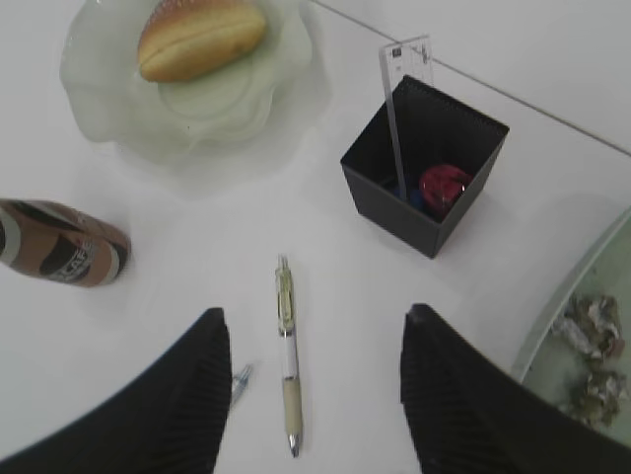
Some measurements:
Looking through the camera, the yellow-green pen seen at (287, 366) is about 366 mm away.
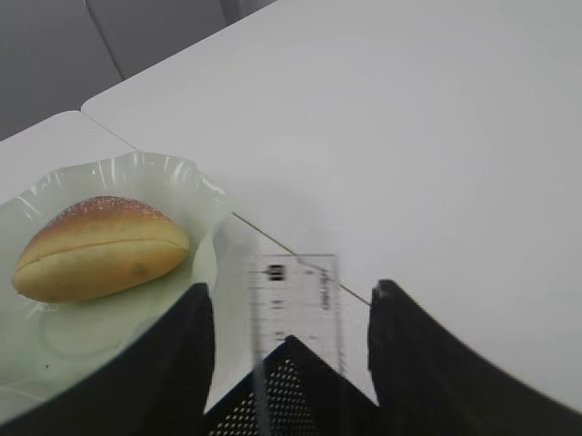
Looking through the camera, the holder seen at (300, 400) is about 165 mm away.
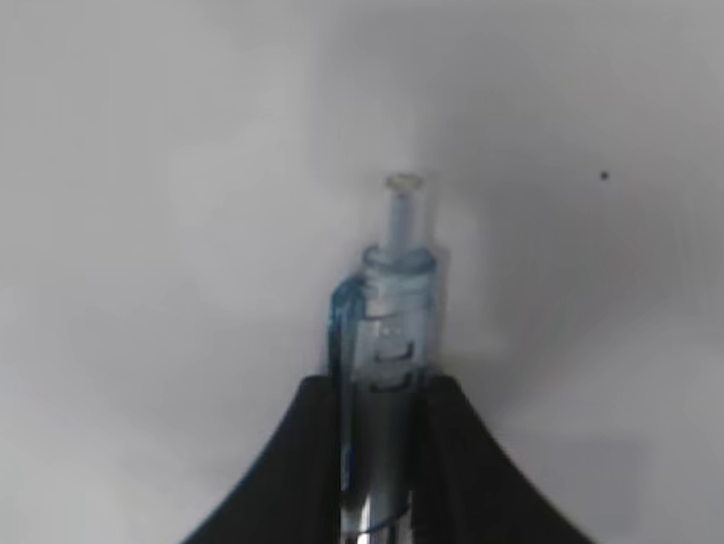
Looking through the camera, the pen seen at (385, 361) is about 112 mm away.
